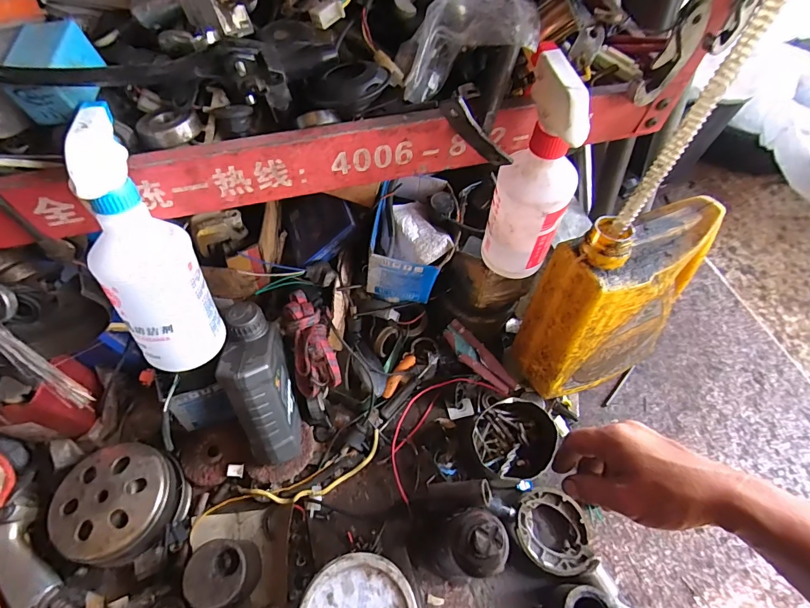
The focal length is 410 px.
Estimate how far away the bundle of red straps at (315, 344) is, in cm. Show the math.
Edge pixels: (296, 290), (323, 396)
Physical size ≈ 15.1 cm
Size in the image = √((323 − 296)² + (396 − 290)²) = 109 px
Depth = focal length × physical size / size in the image = 410 × 15.1 / 109 = 56.8 cm
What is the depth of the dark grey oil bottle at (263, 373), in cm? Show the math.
Edge pixels: (236, 301), (276, 465)
Physical size ≈ 21.6 cm
Size in the image = √((276 − 236)² + (465 − 301)²) = 169 px
Depth = focal length × physical size / size in the image = 410 × 21.6 / 169 = 52.4 cm
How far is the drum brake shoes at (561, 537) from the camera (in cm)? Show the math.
Edge pixels: (556, 489), (556, 576)
Physical size ≈ 11.4 cm
Size in the image = 576 − 489 = 87 px
Depth = focal length × physical size / size in the image = 410 × 11.4 / 87 = 53.7 cm
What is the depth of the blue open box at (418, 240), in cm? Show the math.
Edge pixels: (420, 175), (404, 302)
Physical size ≈ 18.8 cm
Size in the image = √((420 − 404)² + (302 − 175)²) = 128 px
Depth = focal length × physical size / size in the image = 410 × 18.8 / 128 = 60.2 cm
